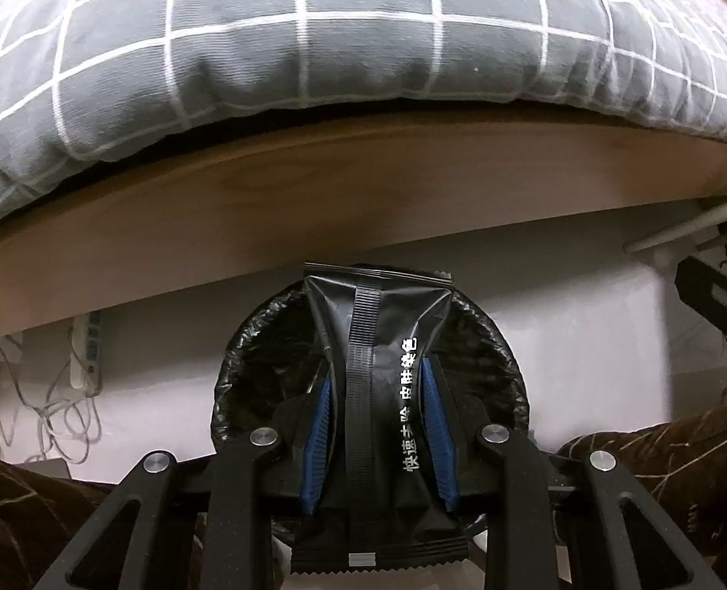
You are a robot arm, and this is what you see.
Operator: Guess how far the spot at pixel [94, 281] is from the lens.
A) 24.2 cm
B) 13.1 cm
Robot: A
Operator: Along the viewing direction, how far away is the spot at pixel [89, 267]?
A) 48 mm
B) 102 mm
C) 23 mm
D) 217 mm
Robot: D
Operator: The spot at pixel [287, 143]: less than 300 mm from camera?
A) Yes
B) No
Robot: A
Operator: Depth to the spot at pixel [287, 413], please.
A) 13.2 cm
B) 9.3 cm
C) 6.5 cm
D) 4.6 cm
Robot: B
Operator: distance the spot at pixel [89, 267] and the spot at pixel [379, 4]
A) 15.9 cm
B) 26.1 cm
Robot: B
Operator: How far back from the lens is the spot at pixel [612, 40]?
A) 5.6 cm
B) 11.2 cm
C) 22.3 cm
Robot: B
